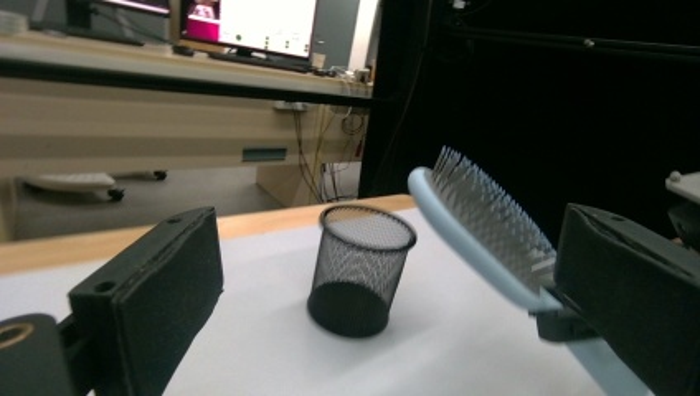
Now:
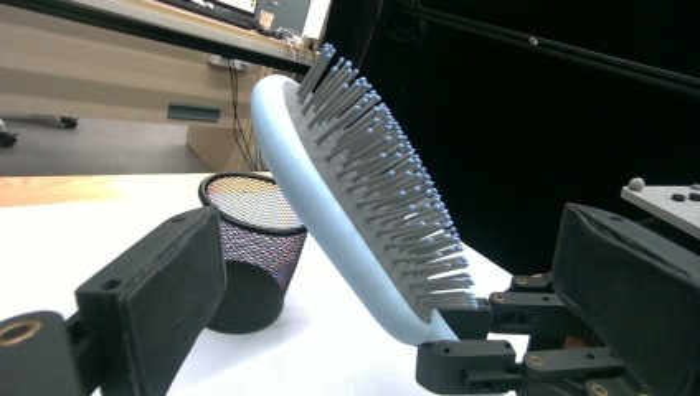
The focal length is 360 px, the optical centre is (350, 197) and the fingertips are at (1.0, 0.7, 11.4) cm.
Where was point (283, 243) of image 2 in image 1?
[389, 261]
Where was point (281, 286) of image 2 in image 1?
[387, 298]
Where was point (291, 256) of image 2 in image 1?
[396, 271]
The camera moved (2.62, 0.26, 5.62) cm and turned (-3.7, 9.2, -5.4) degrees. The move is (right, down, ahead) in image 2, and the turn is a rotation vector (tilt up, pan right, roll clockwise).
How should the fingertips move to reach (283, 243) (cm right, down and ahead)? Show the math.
Match in image 1: (389, 261)
Lens distortion: small
Corrected for the turn = (389, 261) rotated by (3.7, -9.2, 5.4) degrees = (326, 238)
Parallax in x = 326 - 283 = 43 px
Pixels from centre = 326 - 350 = -24 px
Depth = (focal length × move right - pixels from centre × move ahead) / parallax = (360 × 2.62 - (-24) × 5.62) / 43 = (943.2 - (-134.88)) / 43 = 1078.08 / 43 = 25.1 cm
Right of the camera = (x - centre x) × depth / focal length = (283 - 350) × 25.1 / 360 = -4.7 cm
Down from the camera = (y - centre y) × depth / focal length = (243 - 197) × 25.1 / 360 = 3.2 cm
From the fingertips = (right, down, depth) - fingertips = (-4.7, 3.2, 25.1) - (1.0, 0.7, 11.4) = (-5.7, 2.5, 13.7) cm
Is that point where the fingertips would close? no
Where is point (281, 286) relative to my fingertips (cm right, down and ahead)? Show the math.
Match in image 1: (387, 298)
Lens distortion: small
Corrected for the turn = (387, 298) rotated by (3.7, -9.2, 5.4) degrees = (321, 273)
Parallax in x = 321 - 281 = 40 px
Pixels from centre = 321 - 350 = -29 px
Depth = (focal length × move right - pixels from centre × move ahead) / parallax = (360 × 2.62 - (-29) × 5.62) / 40 = (943.2 - (-162.98)) / 40 = 1106.18 / 40 = 27.7 cm
Right of the camera = (x - centre x) × depth / focal length = (281 - 350) × 27.7 / 360 = -5.3 cm
Down from the camera = (y - centre y) × depth / focal length = (286 - 197) × 27.7 / 360 = 6.8 cm
From the fingertips = (right, down, depth) - fingertips = (-5.3, 6.8, 27.7) - (1.0, 0.7, 11.4) = (-6.3, 6.1, 16.3) cm
Is that point where the fingertips would close? no
